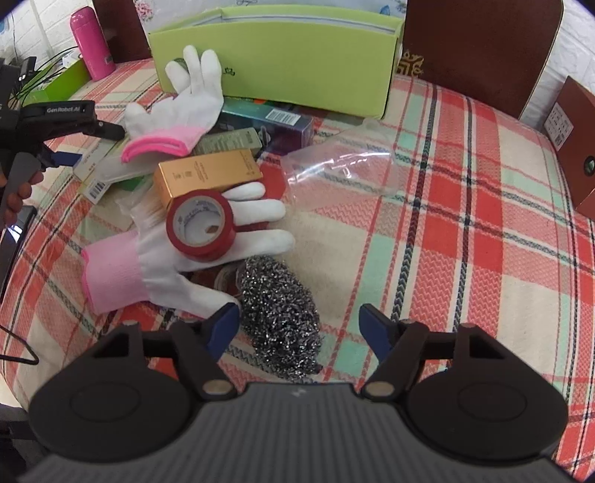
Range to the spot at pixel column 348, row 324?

7.1 inches

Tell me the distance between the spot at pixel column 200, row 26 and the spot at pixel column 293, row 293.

10.5 inches

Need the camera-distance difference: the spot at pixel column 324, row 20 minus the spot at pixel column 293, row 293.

5.3 inches

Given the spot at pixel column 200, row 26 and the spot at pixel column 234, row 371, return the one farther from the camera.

the spot at pixel column 200, row 26

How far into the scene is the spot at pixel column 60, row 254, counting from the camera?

8.4 inches

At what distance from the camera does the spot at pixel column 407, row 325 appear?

3.5 inches

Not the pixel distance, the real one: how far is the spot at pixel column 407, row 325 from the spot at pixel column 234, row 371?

5.0 inches

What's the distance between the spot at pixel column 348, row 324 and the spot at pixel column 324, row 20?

14.5 inches

